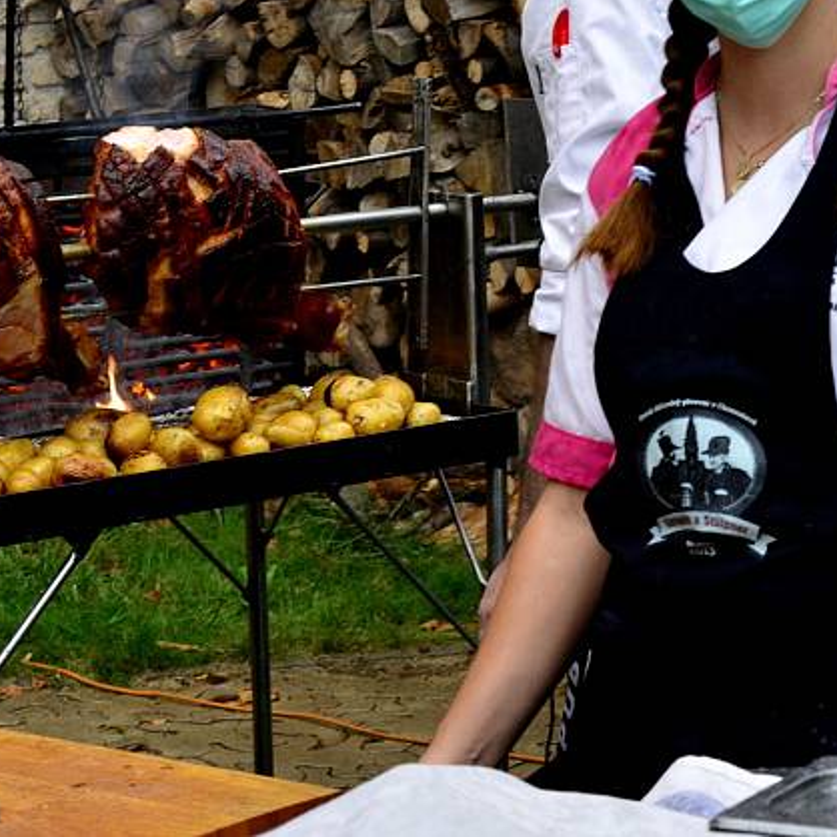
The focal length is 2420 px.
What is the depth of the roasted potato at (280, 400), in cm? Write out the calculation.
Opposite edges: (253, 410), (307, 393)
Real size ≈ 11.1 cm
Size in the image = √((307 - 253)² + (410 - 393)²) = 57 px
Distance = focal length · real size / size in the image = 2420 · 11.1 / 57 = 471.3 cm
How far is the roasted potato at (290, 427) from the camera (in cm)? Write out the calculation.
Opposite edges: (264, 429), (316, 429)
Real size ≈ 9.7 cm
Size in the image = 316 - 264 = 52 px
Distance = focal length · real size / size in the image = 2420 · 9.7 / 52 = 451.4 cm
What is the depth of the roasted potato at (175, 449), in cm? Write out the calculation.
Opposite edges: (150, 446), (207, 446)
Real size ≈ 10.6 cm
Size in the image = 207 - 150 = 57 px
Distance = focal length · real size / size in the image = 2420 · 10.6 / 57 = 450.0 cm
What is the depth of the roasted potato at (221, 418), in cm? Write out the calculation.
Opposite edges: (191, 415), (252, 415)
Real size ≈ 11.6 cm
Size in the image = 252 - 191 = 61 px
Distance = focal length · real size / size in the image = 2420 · 11.6 / 61 = 460.2 cm
